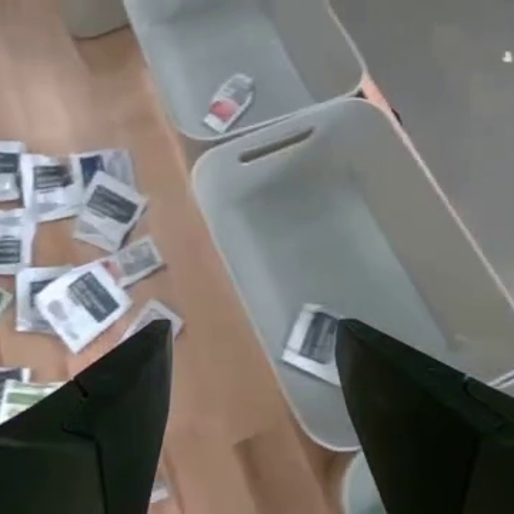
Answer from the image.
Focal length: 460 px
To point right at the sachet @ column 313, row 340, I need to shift 6 cm right and 11 cm down.
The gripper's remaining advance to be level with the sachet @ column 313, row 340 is 19 cm.
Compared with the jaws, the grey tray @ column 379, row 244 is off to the right.
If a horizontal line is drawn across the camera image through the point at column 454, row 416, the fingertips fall above it.
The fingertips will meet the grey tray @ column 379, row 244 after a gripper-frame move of 11 cm right, 6 cm down and 24 cm forward.
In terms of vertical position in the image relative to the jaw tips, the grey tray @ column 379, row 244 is further up.
